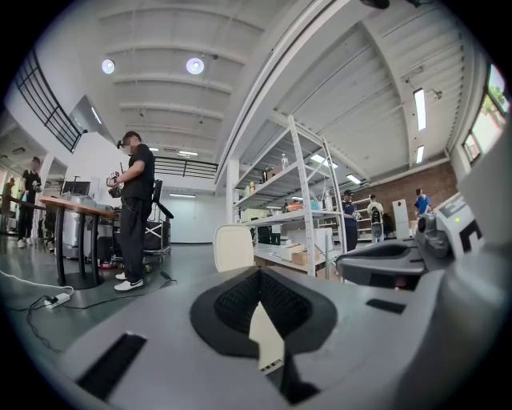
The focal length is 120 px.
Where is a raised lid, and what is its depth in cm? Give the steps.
Pixel: (233, 247)
Opposite edges: (213, 249), (252, 245)
Size in the image = sqrt((252 - 213)**2 + (249 - 245)**2) = 39 px
Real size ~ 18.1 cm
Distance = focal length * real size / size in the image = 120 * 18.1 / 39 = 55.7 cm
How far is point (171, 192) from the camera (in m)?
3.879
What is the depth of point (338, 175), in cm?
390.9
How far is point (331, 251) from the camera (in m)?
1.089
